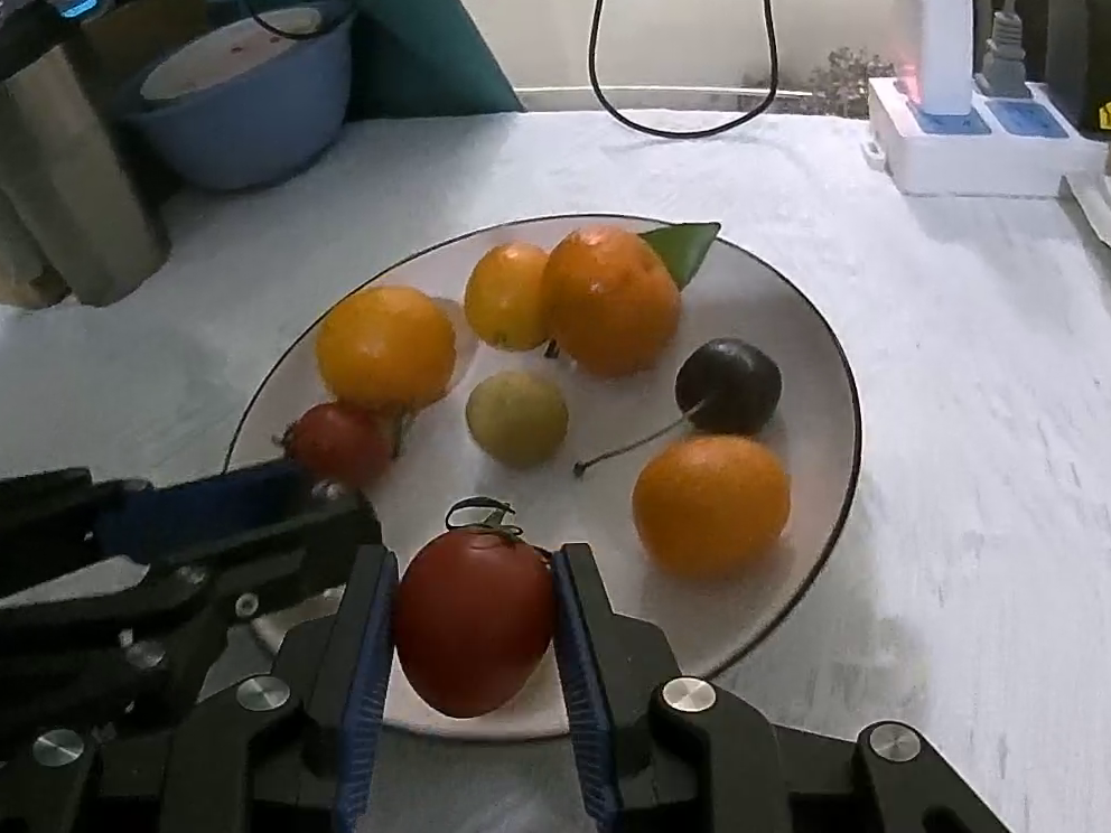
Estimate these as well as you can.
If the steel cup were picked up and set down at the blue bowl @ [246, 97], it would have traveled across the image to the right.
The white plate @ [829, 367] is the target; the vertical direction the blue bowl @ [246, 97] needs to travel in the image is down.
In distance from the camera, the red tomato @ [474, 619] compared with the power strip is closer.
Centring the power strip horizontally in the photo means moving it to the left.
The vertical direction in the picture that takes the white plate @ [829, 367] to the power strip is up.
